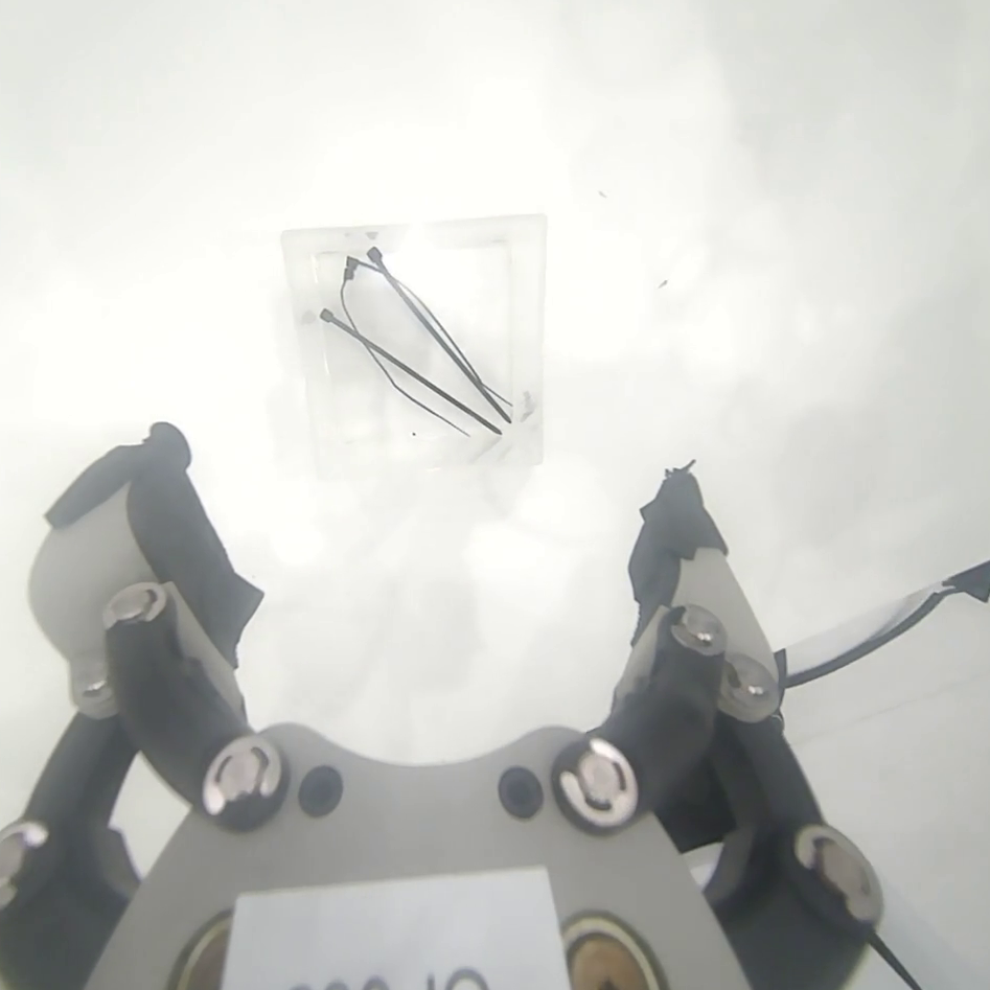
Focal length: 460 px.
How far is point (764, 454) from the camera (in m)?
0.238
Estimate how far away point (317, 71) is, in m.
0.179
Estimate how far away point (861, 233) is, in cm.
20.6
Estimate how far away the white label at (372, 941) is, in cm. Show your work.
Actual size ≈ 3.3 cm
Edge pixels: (231, 941), (560, 941)
Apparent size = 560 − 231 = 329 px
Depth = focal length × actual size / apparent size = 460 × 3.3 / 329 = 4.6 cm
